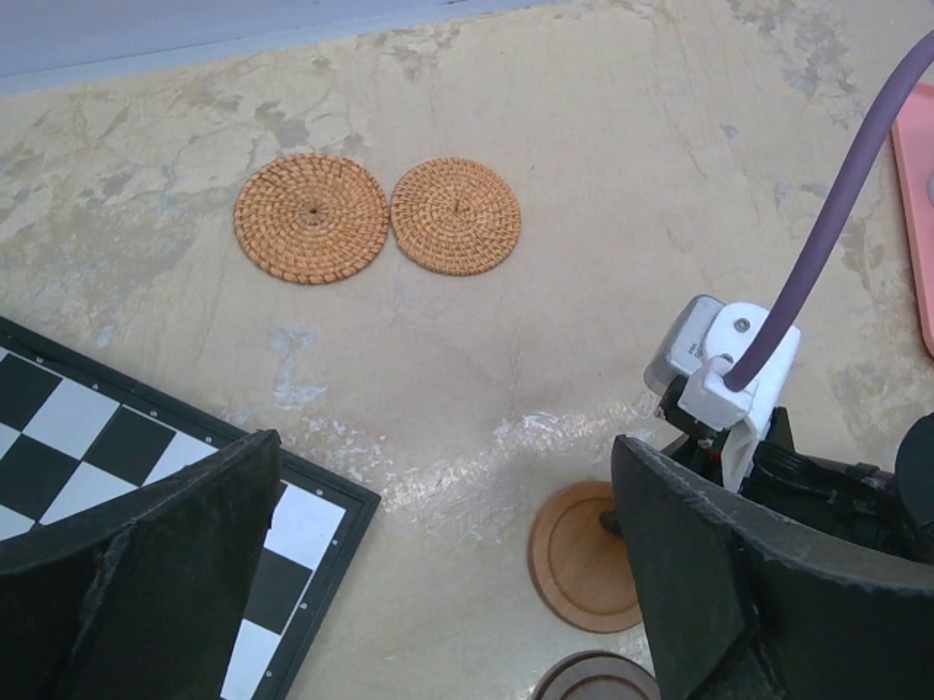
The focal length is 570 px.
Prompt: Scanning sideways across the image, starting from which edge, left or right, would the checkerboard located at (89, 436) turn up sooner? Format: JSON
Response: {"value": "left"}

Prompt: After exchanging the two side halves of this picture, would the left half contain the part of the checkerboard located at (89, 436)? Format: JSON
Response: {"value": "no"}

